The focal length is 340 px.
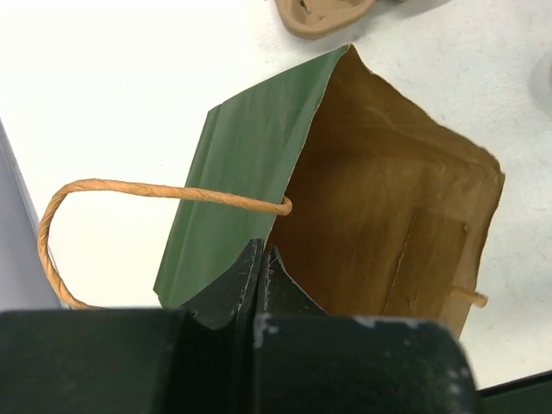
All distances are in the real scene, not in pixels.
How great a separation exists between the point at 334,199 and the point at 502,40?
0.301 meters

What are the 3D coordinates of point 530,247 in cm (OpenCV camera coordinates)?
(29.3, 4.1, 38.2)

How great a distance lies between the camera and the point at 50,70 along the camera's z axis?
450 mm

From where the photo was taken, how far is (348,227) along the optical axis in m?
0.265

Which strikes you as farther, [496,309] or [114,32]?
[114,32]

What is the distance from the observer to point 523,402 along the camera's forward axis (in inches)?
15.28

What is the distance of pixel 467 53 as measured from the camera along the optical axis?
15.11 inches

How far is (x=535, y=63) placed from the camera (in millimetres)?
375

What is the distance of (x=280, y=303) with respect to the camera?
8.2 centimetres

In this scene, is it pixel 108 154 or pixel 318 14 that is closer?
pixel 318 14

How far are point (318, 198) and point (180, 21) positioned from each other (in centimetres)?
31.7

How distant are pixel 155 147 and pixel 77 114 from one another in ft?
0.396

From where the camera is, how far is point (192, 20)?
0.422 metres

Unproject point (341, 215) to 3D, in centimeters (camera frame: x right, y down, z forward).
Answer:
(5.3, 0.3, 26.6)

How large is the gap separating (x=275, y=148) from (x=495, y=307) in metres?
0.380

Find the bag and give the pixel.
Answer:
[388,224]

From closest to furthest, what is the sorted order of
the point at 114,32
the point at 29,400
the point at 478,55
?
the point at 29,400 → the point at 478,55 → the point at 114,32

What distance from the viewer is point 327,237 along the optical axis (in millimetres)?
270
